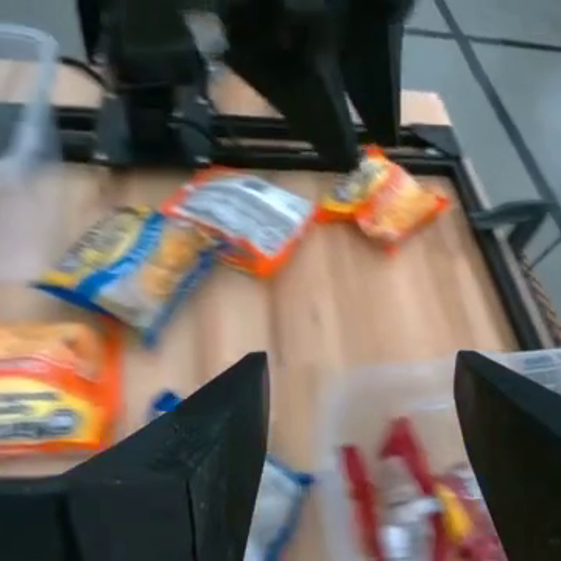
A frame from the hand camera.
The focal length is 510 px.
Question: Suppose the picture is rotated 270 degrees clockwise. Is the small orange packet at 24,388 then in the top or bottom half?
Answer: bottom

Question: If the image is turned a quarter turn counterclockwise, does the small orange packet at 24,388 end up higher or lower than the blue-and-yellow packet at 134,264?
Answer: lower

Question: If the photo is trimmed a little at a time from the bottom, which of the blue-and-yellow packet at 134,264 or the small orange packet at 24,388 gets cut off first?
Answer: the small orange packet

